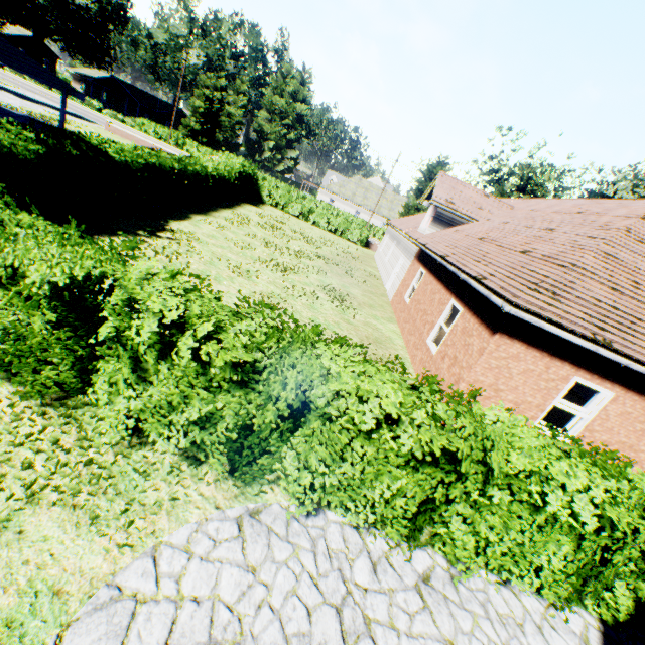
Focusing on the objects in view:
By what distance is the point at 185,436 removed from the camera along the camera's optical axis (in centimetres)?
444

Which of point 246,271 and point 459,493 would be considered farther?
point 246,271

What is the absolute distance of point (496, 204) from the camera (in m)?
17.1

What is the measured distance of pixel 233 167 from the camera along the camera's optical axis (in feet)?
80.6

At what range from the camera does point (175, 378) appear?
410 centimetres

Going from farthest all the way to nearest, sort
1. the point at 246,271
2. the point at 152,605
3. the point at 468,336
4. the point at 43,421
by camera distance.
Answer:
the point at 246,271 → the point at 468,336 → the point at 43,421 → the point at 152,605

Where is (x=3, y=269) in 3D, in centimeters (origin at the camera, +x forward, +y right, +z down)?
(336, -332, -55)

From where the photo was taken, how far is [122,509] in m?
3.57

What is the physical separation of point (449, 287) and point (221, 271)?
7812 mm

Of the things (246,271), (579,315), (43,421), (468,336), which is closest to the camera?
(43,421)

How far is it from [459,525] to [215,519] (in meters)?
3.19

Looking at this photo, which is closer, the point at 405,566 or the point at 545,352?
the point at 405,566

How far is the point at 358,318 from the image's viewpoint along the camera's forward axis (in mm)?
12898

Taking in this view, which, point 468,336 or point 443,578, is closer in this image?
point 443,578

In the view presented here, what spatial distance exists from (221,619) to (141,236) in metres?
11.3

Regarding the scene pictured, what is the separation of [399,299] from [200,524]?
44.5 ft

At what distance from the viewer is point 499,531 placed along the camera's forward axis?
169 inches

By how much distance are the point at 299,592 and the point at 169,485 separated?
1975 mm

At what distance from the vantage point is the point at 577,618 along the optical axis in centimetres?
480

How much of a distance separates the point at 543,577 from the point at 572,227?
1026 cm

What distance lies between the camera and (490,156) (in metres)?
46.5

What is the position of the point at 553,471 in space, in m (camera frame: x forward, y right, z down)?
(3.83, 2.75, 1.76)

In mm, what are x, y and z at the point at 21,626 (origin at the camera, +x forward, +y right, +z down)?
(2619, -2443, 2468)
